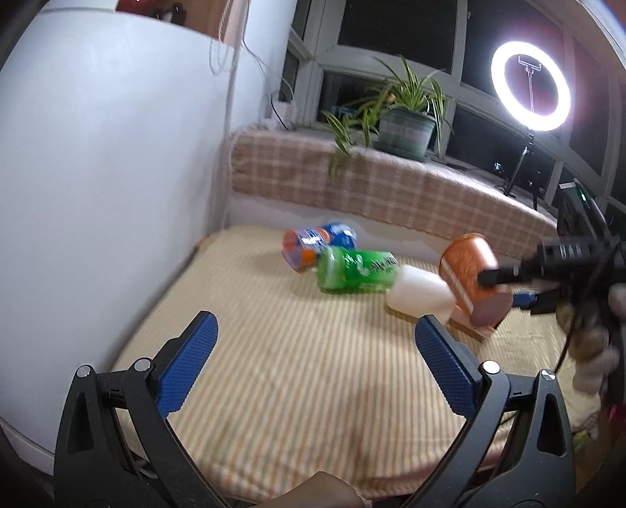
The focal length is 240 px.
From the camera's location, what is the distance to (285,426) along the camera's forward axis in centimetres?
18.0

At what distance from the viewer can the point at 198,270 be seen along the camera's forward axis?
35.7 cm

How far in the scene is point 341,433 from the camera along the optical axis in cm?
17.9

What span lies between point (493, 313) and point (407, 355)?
125 millimetres

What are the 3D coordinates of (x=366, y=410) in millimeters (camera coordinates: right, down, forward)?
(54, 170, 205)

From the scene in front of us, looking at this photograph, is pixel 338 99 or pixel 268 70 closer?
pixel 268 70

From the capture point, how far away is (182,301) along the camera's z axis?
0.294 metres

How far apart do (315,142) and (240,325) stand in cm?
35.2

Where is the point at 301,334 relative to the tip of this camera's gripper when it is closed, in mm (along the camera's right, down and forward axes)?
(-16, 74, 155)

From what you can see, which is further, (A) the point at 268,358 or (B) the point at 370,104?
(B) the point at 370,104

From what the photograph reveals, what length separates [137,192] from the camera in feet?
0.862

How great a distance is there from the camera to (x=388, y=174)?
1.422 ft

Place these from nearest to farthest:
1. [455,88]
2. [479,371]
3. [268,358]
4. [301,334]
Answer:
[479,371] < [268,358] < [301,334] < [455,88]

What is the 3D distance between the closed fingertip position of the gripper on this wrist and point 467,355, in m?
0.084

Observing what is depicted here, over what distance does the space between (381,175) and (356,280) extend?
0.713 feet

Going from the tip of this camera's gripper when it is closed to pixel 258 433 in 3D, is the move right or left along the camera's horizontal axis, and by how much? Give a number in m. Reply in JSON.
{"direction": "left", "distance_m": 0.051}

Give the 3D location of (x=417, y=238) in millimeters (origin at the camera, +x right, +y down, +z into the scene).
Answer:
(223, -18, 486)

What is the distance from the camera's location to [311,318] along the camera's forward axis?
12.33 inches

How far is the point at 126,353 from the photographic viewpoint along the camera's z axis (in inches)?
7.88

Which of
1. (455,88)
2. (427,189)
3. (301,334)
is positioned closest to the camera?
(301,334)

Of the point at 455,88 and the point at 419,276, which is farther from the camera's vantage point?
the point at 455,88

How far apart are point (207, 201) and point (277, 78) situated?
445mm

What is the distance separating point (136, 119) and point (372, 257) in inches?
15.50

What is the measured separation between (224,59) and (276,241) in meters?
0.386

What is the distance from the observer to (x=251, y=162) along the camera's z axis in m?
0.464

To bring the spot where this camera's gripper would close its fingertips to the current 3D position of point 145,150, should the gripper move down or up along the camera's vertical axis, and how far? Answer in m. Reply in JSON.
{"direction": "up", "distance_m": 0.168}

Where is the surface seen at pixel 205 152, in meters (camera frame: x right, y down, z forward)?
(-0.207, -0.180, 0.402)
